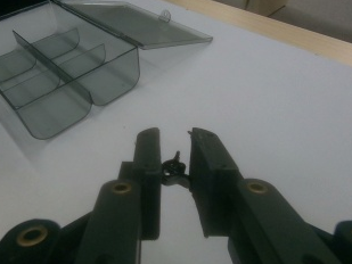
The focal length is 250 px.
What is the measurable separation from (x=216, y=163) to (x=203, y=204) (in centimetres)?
1.5

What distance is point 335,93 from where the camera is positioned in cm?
26.4

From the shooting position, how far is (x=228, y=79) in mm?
278

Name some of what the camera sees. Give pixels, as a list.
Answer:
- small dark screw (172, 166)

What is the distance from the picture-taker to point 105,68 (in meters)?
0.219

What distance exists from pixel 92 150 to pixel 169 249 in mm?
104

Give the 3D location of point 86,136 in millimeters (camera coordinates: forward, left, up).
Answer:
(220, 81, -5)

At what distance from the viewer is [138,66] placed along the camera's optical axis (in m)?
0.249

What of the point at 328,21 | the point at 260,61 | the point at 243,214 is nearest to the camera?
the point at 243,214

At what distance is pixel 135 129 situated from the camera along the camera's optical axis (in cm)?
22.8

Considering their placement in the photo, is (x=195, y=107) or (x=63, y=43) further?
(x=63, y=43)

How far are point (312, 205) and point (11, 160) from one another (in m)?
0.240

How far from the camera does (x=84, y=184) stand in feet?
0.618

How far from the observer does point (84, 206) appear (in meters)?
0.177

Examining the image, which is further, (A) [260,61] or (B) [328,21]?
(B) [328,21]

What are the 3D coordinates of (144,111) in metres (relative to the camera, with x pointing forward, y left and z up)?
(0.242, 0.032, 0.020)

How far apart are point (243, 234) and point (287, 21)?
200.9 centimetres

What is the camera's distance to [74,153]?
20.8 cm
